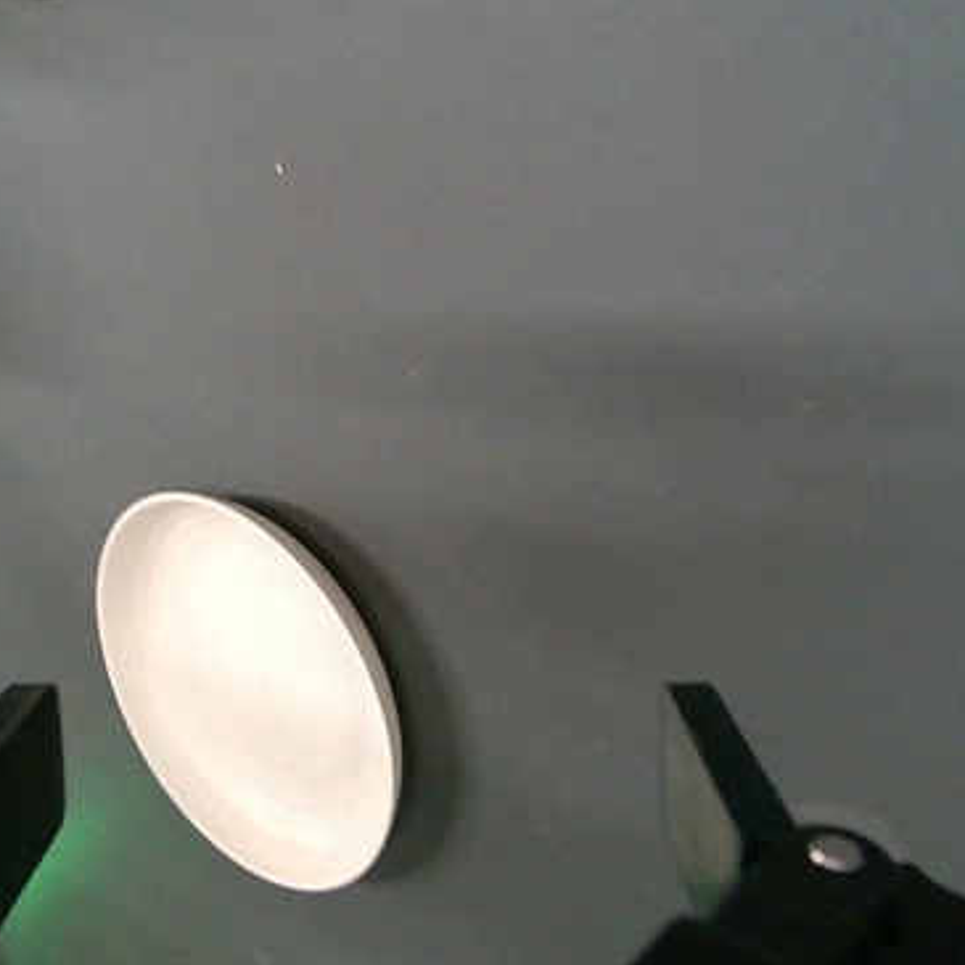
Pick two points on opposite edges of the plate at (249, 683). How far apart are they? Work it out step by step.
Physical size ≈ 19.7 cm
Opposite edges: (155, 495), (350, 885)
Size in pixels = √((350 − 155)² + (885 − 495)²) = 436 px
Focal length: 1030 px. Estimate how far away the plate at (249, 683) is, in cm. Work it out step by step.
Distance from the camera = focal length × physical size ÷ size in pixels = 1030 × 19.7 ÷ 436 = 46.5 cm
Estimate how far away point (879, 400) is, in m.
0.292
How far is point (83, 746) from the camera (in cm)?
63.1
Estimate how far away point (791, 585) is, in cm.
32.1
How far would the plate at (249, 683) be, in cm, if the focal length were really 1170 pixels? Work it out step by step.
Distance from the camera = focal length × physical size ÷ size in pixels = 1170 × 19.7 ÷ 436 = 52.9 cm
